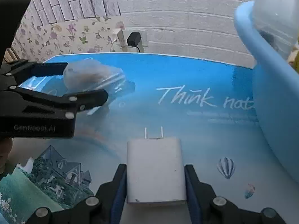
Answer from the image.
Tell me how wide the white plug adapter at (155, 170) is. Use millimeters. Return JSON.
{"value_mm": 37}

How far is the bag at (90, 77) from me, looking through this camera? Use millimeters. Return JSON.
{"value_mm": 166}

How far from the camera would you say the white plug adapter at (155, 170) is? Use millimeters. Return JSON.
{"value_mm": 105}

The bag at (90, 77) and the white plug adapter at (155, 170): distance? Use millimeters. Return JSON.
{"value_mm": 118}

